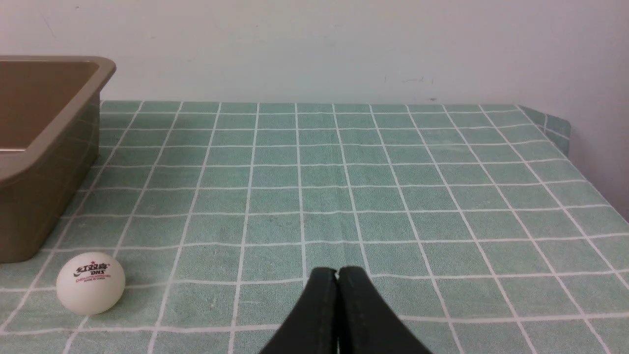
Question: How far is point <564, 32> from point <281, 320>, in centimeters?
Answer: Roughly 49.3 centimeters in a straight line.

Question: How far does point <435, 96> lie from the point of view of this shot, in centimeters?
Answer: About 59.3 centimeters.

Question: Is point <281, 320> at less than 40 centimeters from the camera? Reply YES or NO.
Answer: YES.

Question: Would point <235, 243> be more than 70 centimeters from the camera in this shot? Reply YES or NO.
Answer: NO.

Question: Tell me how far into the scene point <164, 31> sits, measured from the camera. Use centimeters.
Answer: 53.2 centimeters.

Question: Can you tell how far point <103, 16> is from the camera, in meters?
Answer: Roughly 0.516 meters from the viewpoint.

